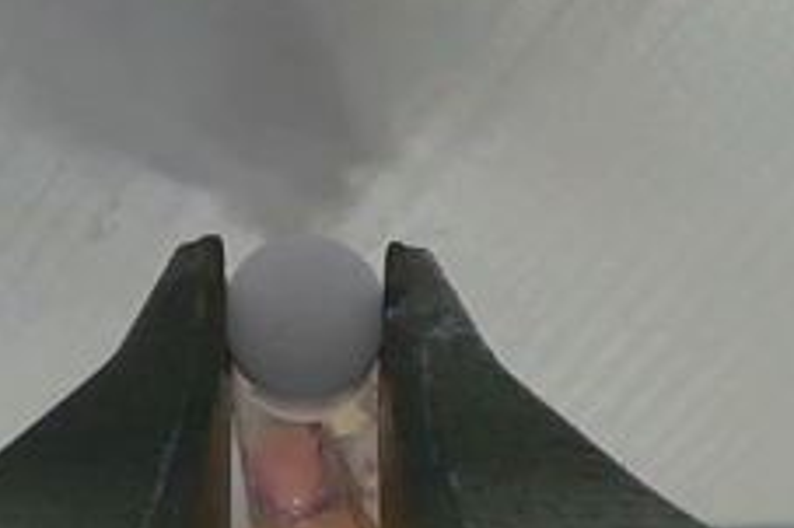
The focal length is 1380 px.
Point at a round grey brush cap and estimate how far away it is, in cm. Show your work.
Pixel: (302, 295)
Endpoints: (304, 236), (304, 410)
Size in pixels = 410 − 236 = 174 px
Actual size ≈ 1.7 cm
Distance from the camera = focal length × actual size / size in pixels = 1380 × 1.7 / 174 = 13.5 cm
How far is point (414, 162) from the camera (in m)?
0.159
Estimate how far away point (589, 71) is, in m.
0.155
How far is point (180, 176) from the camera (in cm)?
15.7
